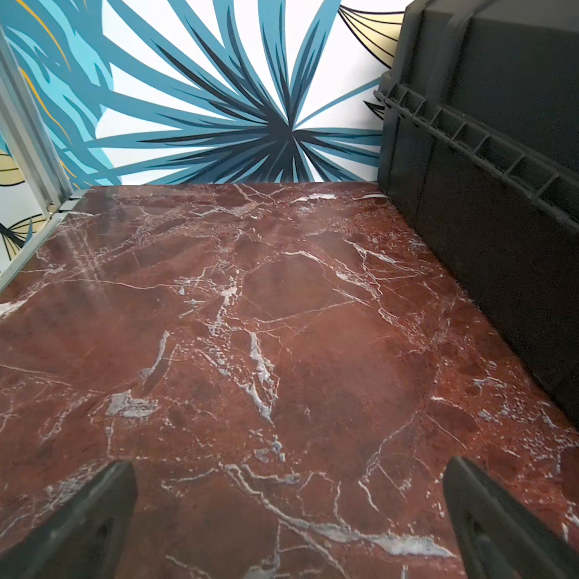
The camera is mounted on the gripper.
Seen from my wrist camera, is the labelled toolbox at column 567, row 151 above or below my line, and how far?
up by 7.1 cm
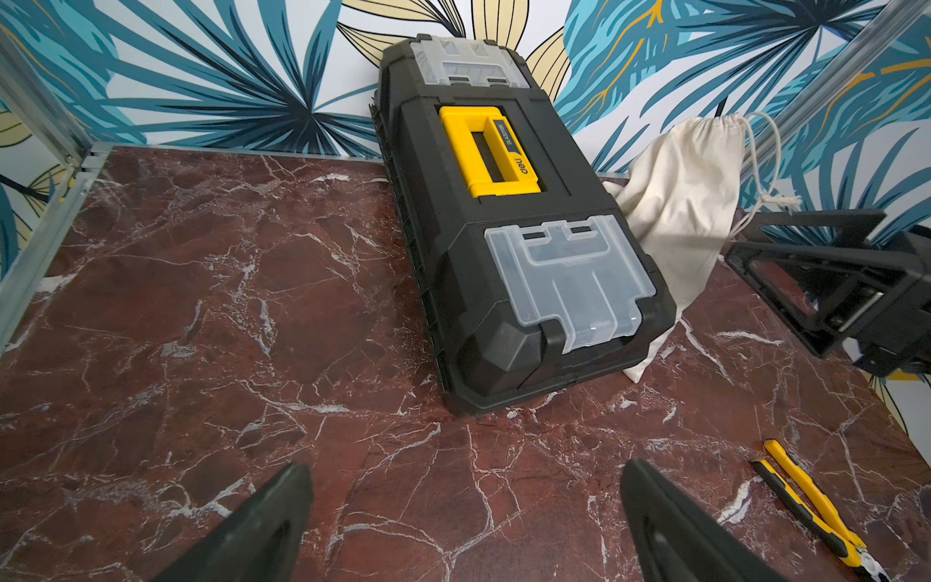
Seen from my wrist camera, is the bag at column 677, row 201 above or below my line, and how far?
up by 2.2 cm
